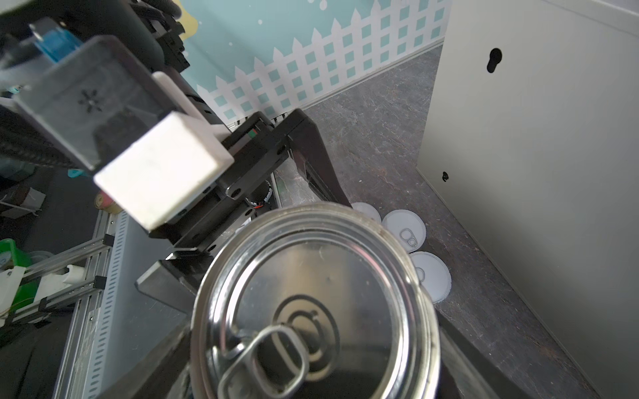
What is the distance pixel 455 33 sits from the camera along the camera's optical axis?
259mm

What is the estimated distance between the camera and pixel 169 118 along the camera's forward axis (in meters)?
0.063

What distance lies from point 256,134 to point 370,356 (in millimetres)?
123

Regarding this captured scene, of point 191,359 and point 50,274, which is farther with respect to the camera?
point 50,274

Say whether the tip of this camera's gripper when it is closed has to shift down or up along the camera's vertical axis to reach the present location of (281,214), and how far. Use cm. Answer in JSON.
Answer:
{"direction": "up", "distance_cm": 4.2}

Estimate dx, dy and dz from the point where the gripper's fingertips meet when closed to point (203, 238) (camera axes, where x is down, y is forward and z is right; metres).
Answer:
(-0.016, 0.076, -0.083)

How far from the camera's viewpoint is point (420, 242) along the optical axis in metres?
0.381

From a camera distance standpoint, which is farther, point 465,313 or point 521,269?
point 465,313

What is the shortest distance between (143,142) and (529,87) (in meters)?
0.302

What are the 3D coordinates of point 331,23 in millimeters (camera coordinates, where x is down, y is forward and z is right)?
(-434, 620, 48)

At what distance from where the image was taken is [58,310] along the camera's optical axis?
1.893 ft

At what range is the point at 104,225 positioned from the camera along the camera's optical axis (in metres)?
0.668

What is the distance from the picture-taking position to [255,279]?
83mm

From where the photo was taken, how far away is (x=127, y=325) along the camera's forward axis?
50.6 cm

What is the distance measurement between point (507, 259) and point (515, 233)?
0.065 meters

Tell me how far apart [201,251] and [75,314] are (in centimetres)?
67.9

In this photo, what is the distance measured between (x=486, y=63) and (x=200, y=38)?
1.998 feet

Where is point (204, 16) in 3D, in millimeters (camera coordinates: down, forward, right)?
(-384, 528, -258)

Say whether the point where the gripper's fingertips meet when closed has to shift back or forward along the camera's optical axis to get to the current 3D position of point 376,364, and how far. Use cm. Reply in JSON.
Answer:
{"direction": "back", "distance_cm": 1.7}

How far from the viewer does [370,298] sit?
8.1 centimetres

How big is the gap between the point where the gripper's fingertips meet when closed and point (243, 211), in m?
0.107

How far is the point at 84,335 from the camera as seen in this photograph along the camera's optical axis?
52.1 centimetres

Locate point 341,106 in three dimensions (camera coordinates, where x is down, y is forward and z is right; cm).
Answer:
(-23.3, 66.7, 8.3)

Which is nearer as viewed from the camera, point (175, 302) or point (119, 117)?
point (119, 117)

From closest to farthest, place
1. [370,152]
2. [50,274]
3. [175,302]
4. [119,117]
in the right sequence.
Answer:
1. [119,117]
2. [175,302]
3. [370,152]
4. [50,274]

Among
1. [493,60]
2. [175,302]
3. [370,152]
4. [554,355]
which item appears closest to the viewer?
[175,302]

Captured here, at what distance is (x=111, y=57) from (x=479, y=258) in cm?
51.1
